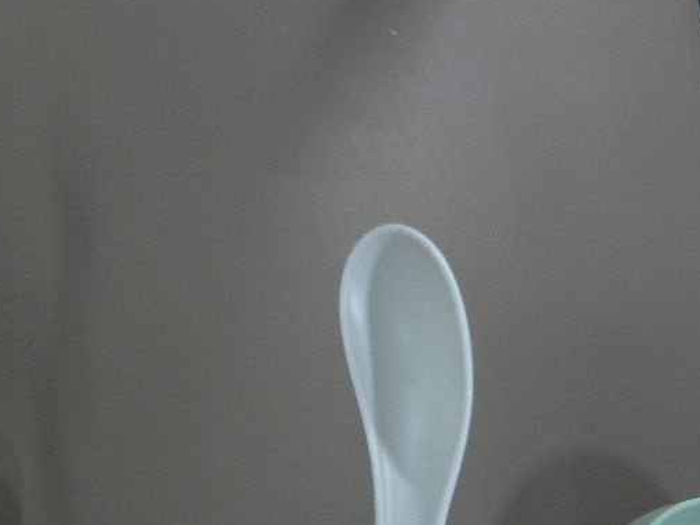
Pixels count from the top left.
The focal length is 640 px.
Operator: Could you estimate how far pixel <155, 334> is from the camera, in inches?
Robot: Approximately 12.3 in
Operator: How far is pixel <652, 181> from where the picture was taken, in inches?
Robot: Approximately 17.5 in
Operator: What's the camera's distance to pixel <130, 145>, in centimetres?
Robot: Approximately 34.0 cm
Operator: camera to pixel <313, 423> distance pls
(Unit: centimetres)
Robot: Approximately 32.1 cm
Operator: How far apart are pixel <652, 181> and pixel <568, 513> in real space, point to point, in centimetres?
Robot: Approximately 23.5 cm
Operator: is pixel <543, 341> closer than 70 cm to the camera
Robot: Yes
